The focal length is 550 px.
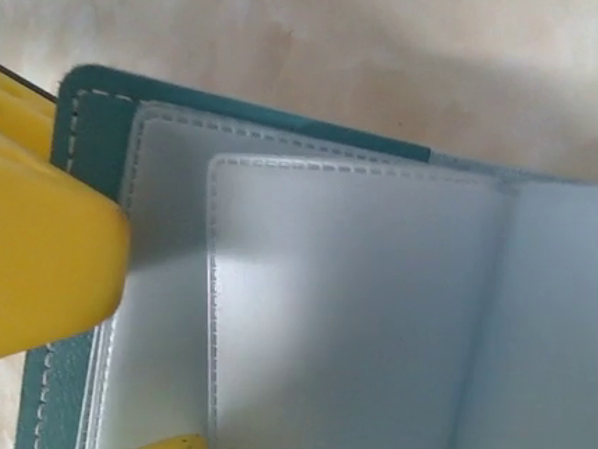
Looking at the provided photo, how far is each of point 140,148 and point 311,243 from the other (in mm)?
31

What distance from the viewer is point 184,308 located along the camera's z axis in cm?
8.9

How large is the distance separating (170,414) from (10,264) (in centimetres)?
4.3

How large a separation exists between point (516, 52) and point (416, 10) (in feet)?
0.085

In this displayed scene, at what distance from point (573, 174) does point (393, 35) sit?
51 millimetres

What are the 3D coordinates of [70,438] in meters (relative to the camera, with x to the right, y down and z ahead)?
(-0.040, 0.037, 0.095)

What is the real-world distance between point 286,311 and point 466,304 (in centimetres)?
2.6

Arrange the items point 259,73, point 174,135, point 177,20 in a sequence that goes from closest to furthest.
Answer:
1. point 174,135
2. point 259,73
3. point 177,20

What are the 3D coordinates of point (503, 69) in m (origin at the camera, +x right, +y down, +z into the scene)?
(0.039, -0.029, 0.103)

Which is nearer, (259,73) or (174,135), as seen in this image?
(174,135)

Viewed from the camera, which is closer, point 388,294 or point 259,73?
point 388,294

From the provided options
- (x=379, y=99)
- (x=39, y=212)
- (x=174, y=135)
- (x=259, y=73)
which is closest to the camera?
(x=39, y=212)

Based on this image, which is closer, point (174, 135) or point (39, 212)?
point (39, 212)

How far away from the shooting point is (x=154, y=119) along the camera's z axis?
8.5 centimetres

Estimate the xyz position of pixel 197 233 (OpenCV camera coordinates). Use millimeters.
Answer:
(-16, 2, 86)

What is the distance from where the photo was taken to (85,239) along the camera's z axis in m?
0.064

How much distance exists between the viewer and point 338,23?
0.132 metres

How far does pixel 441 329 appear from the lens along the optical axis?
0.247 feet

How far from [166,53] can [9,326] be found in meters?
0.137

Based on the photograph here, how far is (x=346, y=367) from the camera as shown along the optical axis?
0.079m

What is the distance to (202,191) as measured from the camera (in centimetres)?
8.5

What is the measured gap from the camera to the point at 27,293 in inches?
2.42

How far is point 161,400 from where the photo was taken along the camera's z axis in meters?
0.092
